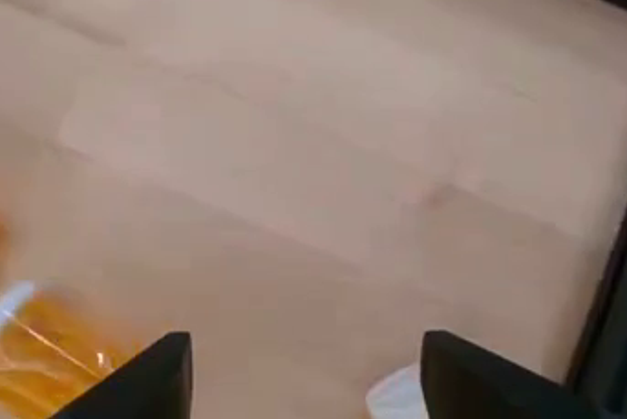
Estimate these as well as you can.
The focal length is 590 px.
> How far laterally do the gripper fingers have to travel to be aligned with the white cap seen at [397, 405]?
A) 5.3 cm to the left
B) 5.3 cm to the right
B
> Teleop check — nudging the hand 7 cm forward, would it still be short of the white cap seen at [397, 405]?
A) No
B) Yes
B
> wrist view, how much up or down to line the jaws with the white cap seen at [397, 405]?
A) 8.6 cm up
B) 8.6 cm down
B
